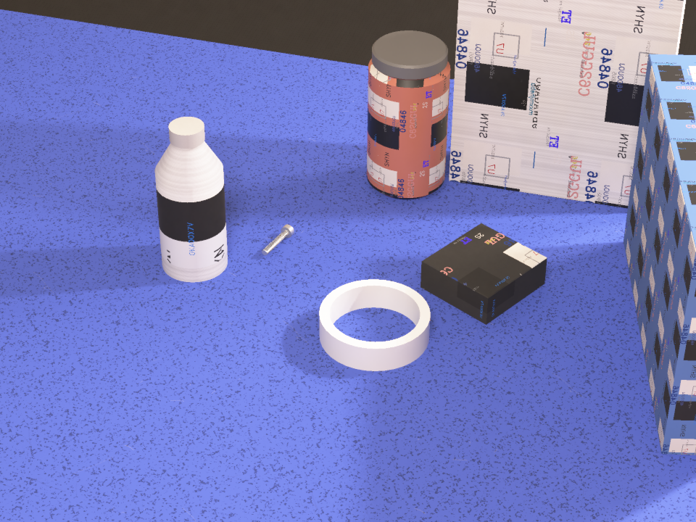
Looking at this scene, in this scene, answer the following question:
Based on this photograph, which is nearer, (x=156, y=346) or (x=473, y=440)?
(x=473, y=440)

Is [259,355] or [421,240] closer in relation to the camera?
[259,355]

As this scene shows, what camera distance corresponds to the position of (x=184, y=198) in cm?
135.8

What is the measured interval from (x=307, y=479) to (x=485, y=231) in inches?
12.69

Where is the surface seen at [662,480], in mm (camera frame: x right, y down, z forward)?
(239, 167, 1217)

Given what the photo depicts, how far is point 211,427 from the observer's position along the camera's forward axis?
1.261m

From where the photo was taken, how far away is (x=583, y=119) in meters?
1.463

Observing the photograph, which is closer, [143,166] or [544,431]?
[544,431]

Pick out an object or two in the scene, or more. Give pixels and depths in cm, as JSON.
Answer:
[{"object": "bolt", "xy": [279, 238], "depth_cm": 145.1}, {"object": "bottle", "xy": [191, 205], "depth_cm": 136.2}]

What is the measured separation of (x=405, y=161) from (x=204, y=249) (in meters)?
0.216

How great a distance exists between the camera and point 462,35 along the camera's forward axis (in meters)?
1.446

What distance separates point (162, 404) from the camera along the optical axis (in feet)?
4.207

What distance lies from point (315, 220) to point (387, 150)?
9.3 cm

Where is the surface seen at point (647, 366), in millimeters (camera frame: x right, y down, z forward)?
(246, 86, 1313)

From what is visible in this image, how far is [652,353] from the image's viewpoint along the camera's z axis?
129.0cm

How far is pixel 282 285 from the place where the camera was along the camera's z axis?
1.409 metres

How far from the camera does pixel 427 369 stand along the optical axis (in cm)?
131.9

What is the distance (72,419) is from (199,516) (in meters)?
0.151
